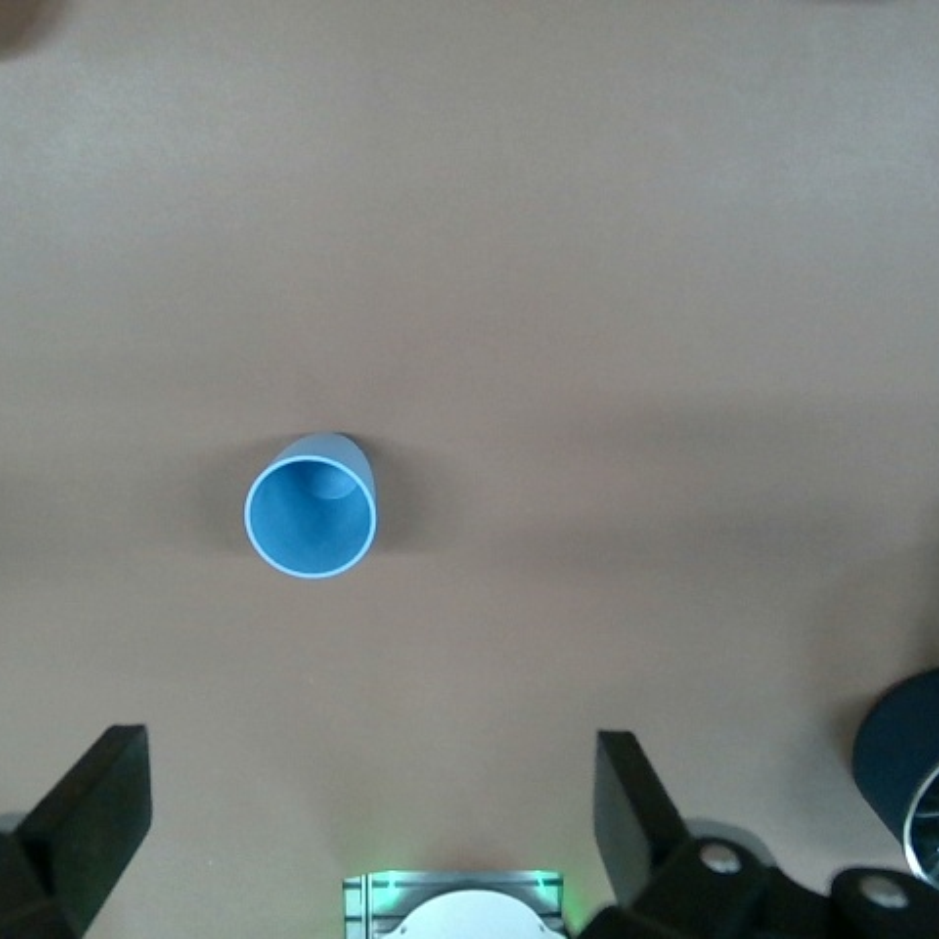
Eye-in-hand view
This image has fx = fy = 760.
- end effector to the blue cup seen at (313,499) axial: 15.2 inches.
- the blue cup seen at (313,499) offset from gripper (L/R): Left by 2.7 inches.
